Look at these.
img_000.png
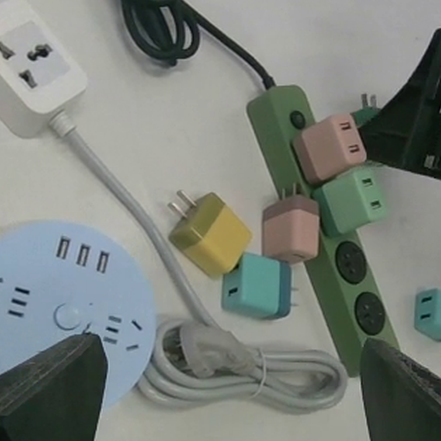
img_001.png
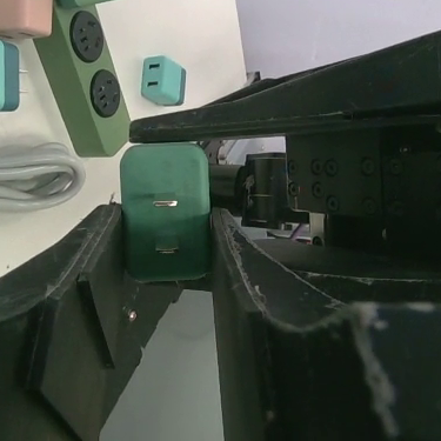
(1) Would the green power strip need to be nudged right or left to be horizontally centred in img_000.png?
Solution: Left.
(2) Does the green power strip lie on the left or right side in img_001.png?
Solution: Left.
